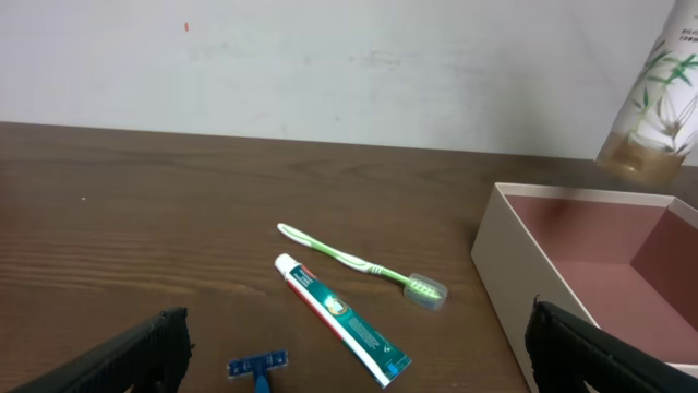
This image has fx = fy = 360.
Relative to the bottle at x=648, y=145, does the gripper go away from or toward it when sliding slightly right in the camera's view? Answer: toward
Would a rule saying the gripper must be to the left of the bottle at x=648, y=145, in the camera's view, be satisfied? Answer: yes
